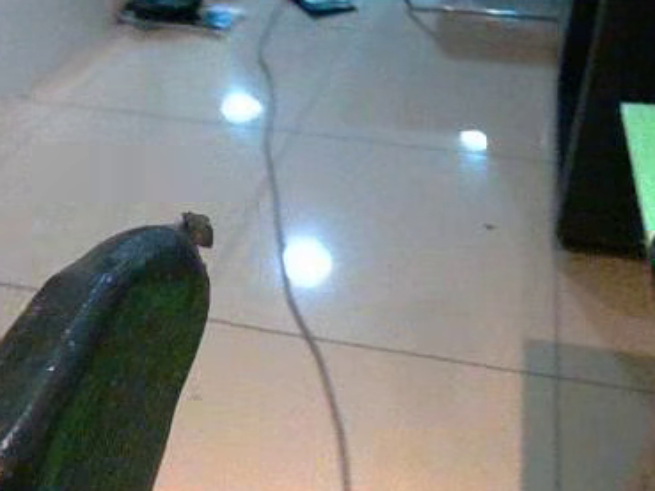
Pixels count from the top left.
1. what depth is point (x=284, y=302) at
111cm from the camera.
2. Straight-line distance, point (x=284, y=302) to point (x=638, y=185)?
I'd say 71cm.
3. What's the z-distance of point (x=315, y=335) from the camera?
It's roughly 107cm from the lens.
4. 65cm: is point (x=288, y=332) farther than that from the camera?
Yes
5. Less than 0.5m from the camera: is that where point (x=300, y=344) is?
No
